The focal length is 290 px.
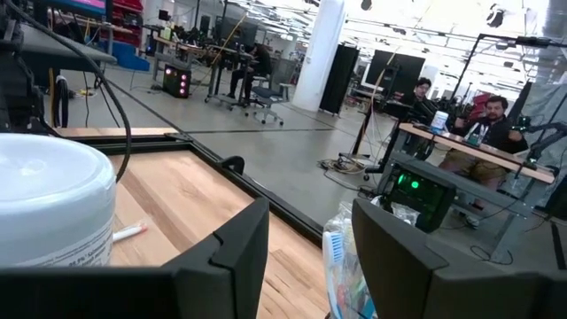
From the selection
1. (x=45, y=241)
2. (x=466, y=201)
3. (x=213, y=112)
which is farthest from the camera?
(x=213, y=112)

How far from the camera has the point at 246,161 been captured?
3.123m

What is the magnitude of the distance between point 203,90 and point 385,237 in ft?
19.668

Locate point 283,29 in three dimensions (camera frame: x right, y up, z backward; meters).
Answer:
(0.011, 2.585, -5.668)

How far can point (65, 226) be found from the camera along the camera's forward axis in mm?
155

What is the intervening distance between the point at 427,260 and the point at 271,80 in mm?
5078

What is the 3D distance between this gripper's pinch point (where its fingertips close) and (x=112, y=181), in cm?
14.6

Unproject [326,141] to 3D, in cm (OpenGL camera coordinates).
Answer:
(71.6, 31.9, -478.8)

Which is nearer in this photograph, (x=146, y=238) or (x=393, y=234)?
(x=393, y=234)

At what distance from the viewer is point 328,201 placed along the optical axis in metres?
2.752

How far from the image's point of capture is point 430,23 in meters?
4.537

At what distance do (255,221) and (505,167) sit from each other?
304.4 cm

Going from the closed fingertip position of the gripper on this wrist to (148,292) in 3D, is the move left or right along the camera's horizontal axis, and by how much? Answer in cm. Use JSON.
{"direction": "left", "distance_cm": 2.7}

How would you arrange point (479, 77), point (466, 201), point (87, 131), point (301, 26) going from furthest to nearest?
point (301, 26) > point (479, 77) > point (466, 201) > point (87, 131)

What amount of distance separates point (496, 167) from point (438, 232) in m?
0.799

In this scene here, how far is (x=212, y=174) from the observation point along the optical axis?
70.7 centimetres

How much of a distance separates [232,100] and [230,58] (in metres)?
0.717

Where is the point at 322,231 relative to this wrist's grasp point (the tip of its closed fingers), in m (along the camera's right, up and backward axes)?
(0.064, -0.119, -0.449)

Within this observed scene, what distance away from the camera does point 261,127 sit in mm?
4546

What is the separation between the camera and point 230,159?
2.398 feet

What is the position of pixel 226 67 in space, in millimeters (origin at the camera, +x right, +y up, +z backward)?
(-1018, 1655, -5127)

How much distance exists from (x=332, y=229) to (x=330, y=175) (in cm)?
322.0

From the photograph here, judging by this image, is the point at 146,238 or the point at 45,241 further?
the point at 146,238

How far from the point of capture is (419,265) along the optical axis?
61 mm

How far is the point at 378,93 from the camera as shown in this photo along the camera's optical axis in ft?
11.156

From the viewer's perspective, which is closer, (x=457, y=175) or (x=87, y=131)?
(x=87, y=131)

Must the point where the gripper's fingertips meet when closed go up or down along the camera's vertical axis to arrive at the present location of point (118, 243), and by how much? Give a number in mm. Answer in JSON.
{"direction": "down", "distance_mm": 103}
